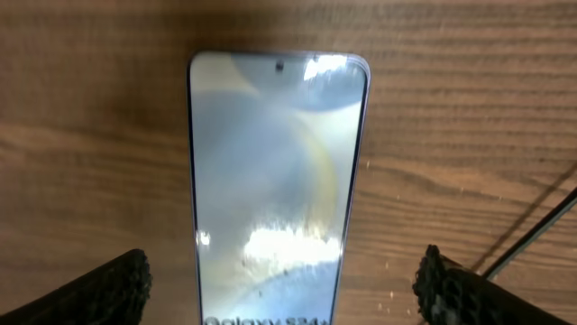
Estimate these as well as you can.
Tell me whether the hand should shift up or down, as the wrist camera sees it, to point at the phone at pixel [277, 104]. -> Seen from the hand camera, aiming at the phone calls for a shift up.
Along the tool's pointing axis, how far past the tip is the phone? -> In the pointing direction, the distance still to close between the jaws and the phone is 5.8 cm.
In which direction and by how much should the end effector translate sideways to align with the phone? -> The TCP must translate sideways to align with the phone, by 0.5 cm left.
